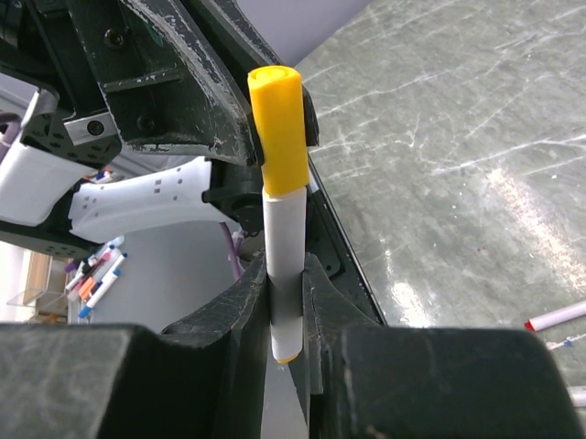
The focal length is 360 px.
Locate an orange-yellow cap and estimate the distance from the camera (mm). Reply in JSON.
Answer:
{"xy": [277, 119], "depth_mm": 83}

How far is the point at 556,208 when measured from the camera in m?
0.319

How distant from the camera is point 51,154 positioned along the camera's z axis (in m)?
0.266

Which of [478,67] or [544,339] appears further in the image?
[478,67]

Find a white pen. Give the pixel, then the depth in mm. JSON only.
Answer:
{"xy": [284, 247], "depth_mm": 109}

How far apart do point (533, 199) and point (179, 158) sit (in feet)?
1.869

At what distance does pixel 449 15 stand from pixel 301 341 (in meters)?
0.479

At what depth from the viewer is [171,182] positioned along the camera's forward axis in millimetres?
381

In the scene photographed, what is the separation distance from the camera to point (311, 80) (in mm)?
553

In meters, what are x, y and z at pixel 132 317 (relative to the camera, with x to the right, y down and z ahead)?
(-0.279, 0.167, 0.595)

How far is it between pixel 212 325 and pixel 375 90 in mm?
461

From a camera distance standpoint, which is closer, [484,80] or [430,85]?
[484,80]

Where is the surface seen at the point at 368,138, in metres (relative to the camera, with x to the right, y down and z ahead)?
(0.088, -0.101, 0.458)

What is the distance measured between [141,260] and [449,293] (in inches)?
20.24

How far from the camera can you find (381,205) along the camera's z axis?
416 mm

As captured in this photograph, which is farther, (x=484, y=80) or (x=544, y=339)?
(x=484, y=80)

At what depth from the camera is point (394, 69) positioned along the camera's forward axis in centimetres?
47.2

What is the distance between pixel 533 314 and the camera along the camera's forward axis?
0.992 feet

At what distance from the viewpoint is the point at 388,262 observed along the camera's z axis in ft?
1.274
